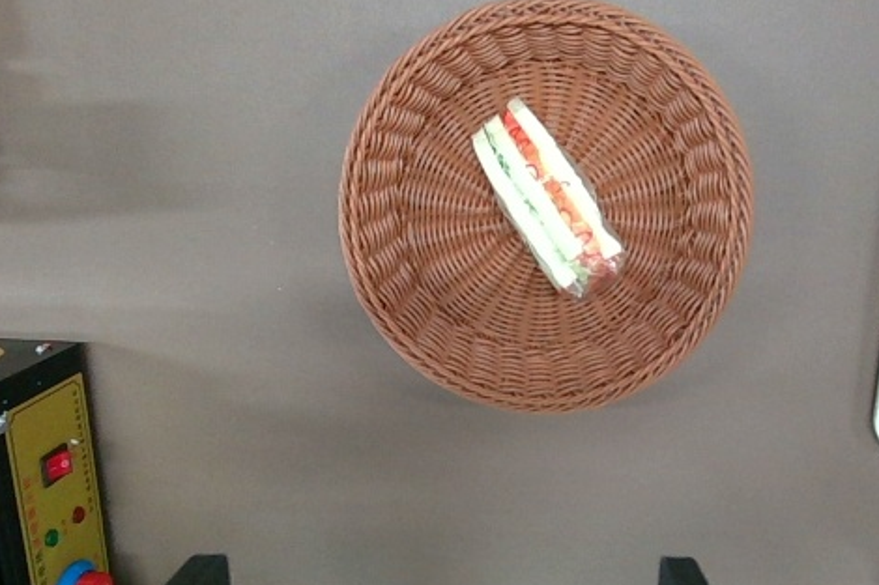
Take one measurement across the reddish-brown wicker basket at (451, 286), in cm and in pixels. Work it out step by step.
Actual span ≈ 28.8 cm
Opposite edges: (341, 203), (750, 203)
Apparent span = 750 - 341 = 409 px
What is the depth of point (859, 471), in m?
0.618
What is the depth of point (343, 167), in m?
0.511
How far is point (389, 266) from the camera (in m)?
0.554
